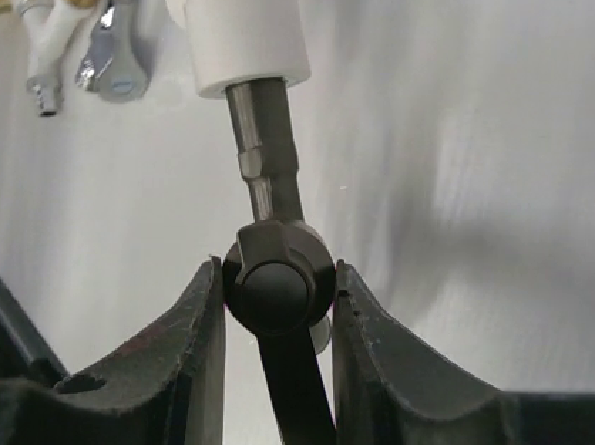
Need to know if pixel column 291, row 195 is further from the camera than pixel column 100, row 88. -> no
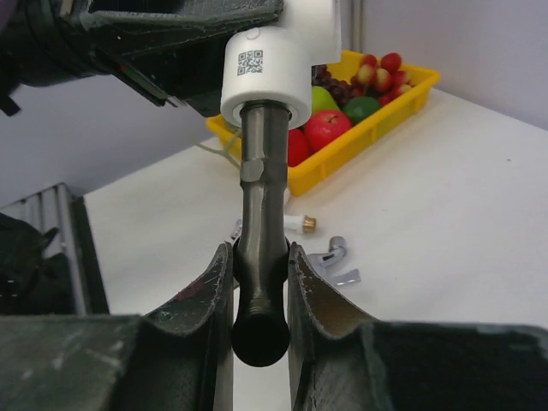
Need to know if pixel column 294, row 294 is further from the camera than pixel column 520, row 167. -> no
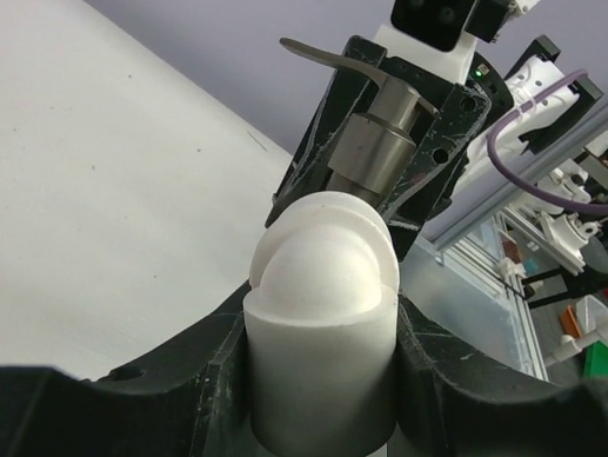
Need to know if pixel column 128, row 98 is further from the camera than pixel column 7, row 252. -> yes
